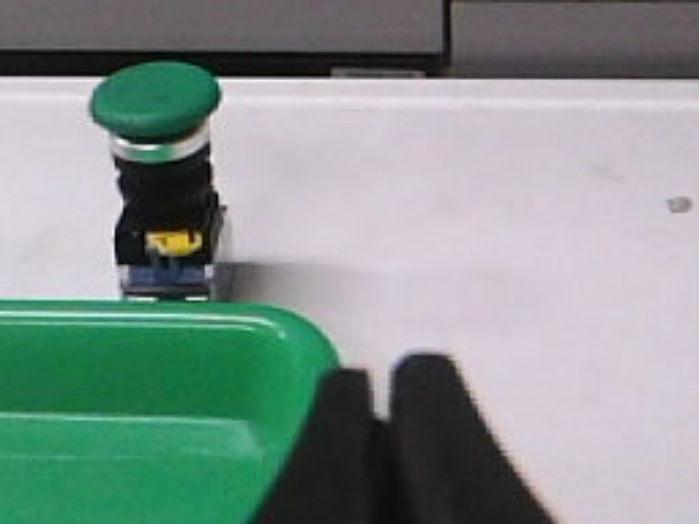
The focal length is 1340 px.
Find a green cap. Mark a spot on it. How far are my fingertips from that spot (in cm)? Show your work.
Where the fingertips would meet: at (408, 465), depth ≈ 11.7 cm
Green cap: at (159, 99), depth ≈ 39.0 cm
Ahead = object depth − fingertip depth = 39.0 − 11.7 = 27.3 cm
Right of the fingertips ≈ -6.5 cm
Down from the fingertips ≈ -3.1 cm
Straight-line distance = √(ahead² + right² + down²) = √(27.3² + (-6.5)² + (-3.1)²) = 28.2 cm
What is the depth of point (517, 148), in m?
0.50
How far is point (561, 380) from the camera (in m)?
0.39
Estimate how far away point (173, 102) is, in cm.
38.9
